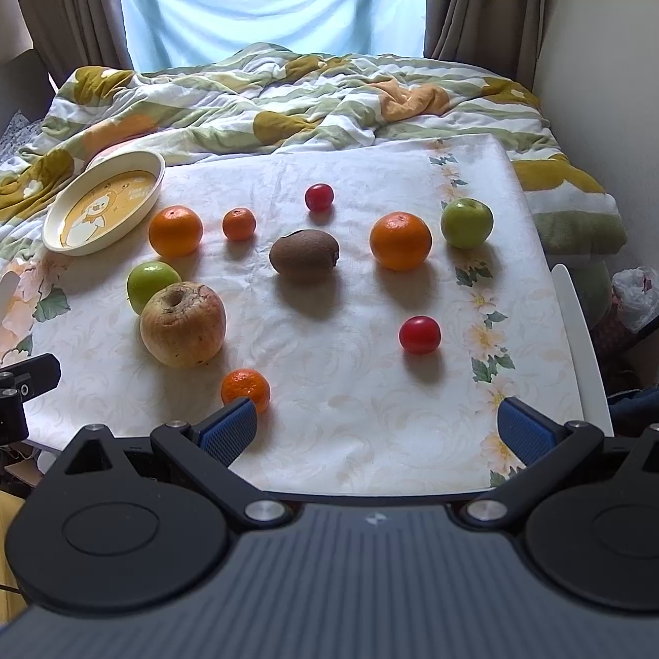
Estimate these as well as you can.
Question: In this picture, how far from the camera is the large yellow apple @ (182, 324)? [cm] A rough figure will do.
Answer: ~25cm

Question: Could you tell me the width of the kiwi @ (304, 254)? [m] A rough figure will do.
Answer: ~0.06m

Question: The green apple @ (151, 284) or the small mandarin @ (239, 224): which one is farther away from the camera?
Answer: the small mandarin

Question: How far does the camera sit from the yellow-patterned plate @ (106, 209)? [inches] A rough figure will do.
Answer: ~16in

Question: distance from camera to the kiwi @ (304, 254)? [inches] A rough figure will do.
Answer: ~12in

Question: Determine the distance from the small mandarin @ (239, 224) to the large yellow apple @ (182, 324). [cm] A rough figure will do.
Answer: ~14cm

